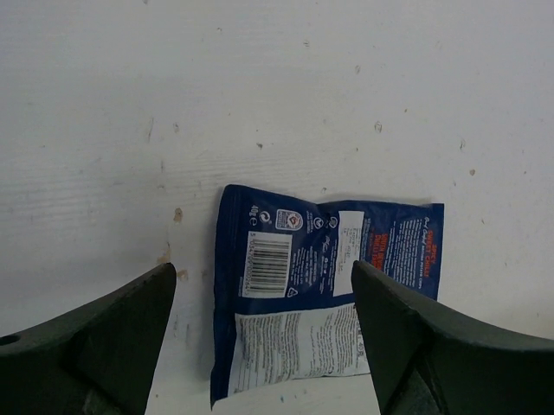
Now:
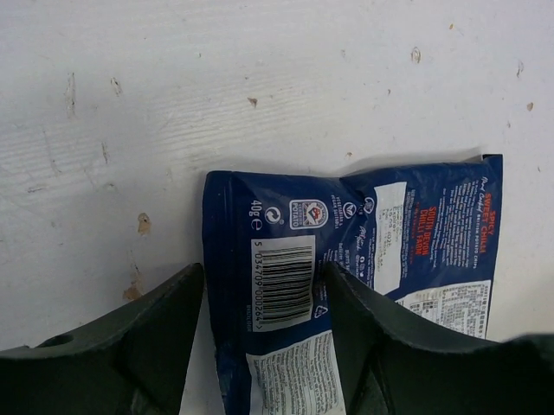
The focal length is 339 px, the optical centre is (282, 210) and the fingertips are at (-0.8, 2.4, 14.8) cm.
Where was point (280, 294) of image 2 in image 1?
[263, 272]
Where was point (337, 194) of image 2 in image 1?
[310, 210]
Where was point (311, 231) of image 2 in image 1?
[289, 232]
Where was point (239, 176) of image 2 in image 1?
[245, 189]
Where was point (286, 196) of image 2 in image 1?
[275, 206]
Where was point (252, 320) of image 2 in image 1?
[242, 288]
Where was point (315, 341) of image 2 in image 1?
[286, 317]
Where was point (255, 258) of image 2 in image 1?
[250, 244]
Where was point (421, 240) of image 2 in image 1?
[376, 259]
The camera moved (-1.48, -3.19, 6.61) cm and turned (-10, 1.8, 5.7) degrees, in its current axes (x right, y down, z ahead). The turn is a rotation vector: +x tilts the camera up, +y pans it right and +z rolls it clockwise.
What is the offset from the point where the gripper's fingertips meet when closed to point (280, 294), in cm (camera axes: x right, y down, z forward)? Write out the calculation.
In image 1: (263, 272)
Lens distortion: small
With the camera's turn undone = (263, 272) rotated by (10, -1.8, -5.7) degrees = (256, 214)
Shift in y = 214 − 294 = -80 px
Pixels from centre = 214 − 210 = 4 px
Depth = (focal length × move down − pixels from centre × move ahead) ÷ shift = (339 × (-3.19) − 4 × 6.61) ÷ (-80) = (-1081.41 − 26.44) ÷ (-80) = -1107.85 ÷ (-80) = 13.8 cm
Right of the camera = (x − centre x) × depth ÷ focal length = (280 − 282) × 13.8 ÷ 339 = -0.1 cm
Down from the camera = (y − centre y) × depth ÷ focal length = (294 − 210) × 13.8 ÷ 339 = 3.4 cm
Offset = (right, down, depth) − fingertips = (-0.1, 3.4, 13.8) − (-0.8, 2.4, 14.8) = (0.7, 1.0, -1.0) cm
Between the fingers? yes
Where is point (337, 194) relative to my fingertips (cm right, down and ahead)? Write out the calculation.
In image 1: (310, 210)
Lens distortion: small
With the camera's turn undone = (310, 210) rotated by (10, -1.8, -5.7) degrees = (297, 148)
Shift in y = 148 − 194 = -46 px
Pixels from centre = 148 − 210 = -62 px
Depth = (focal length × move down − pixels from centre × move ahead) ÷ shift = (339 × (-3.19) − (-62) × 6.61) ÷ (-46) = (-1081.41 − (-409.82)) ÷ (-46) = -671.59 ÷ (-46) = 14.6 cm
Right of the camera = (x − centre x) × depth ÷ focal length = (337 − 282) × 14.6 ÷ 339 = 2.4 cm
Down from the camera = (y − centre y) × depth ÷ focal length = (194 − 210) × 14.6 ÷ 339 = -0.7 cm
Offset = (right, down, depth) − fingertips = (2.4, -0.7, 14.6) − (-0.8, 2.4, 14.8) = (3.2, -3.1, -0.2) cm
Between the fingers? no
